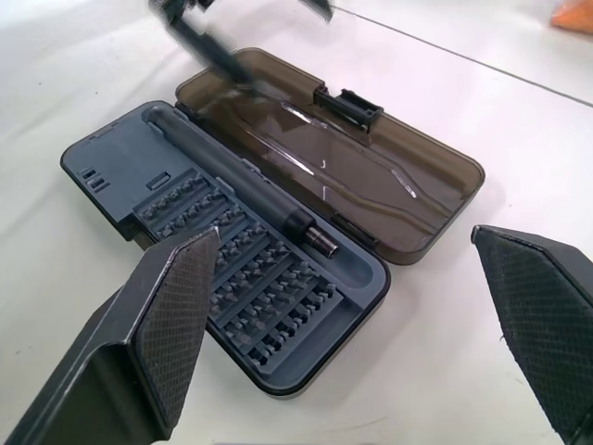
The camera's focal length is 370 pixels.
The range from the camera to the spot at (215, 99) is 10.5 in.
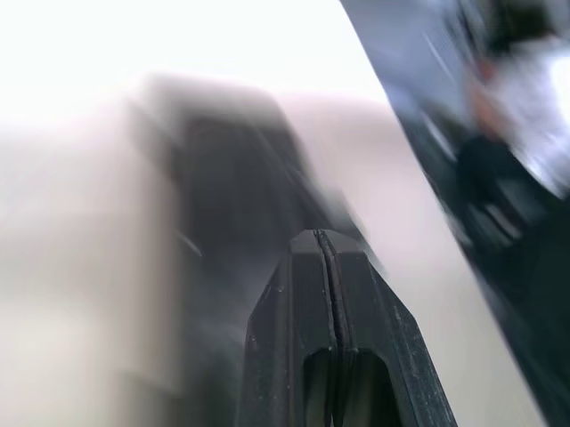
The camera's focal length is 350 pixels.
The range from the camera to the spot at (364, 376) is 2.3 in.
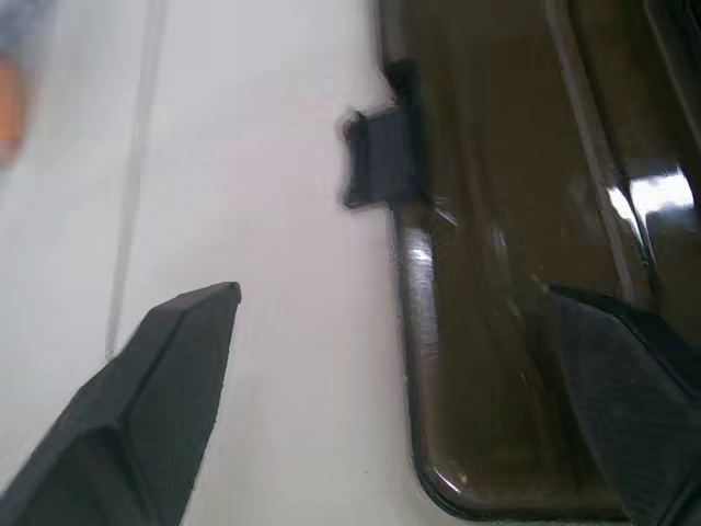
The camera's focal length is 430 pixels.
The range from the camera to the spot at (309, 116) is 6.1 in.
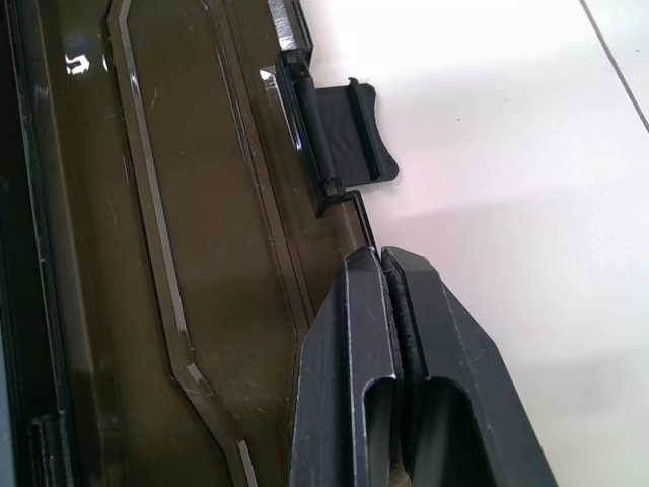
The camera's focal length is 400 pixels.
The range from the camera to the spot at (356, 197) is 3.6 in.
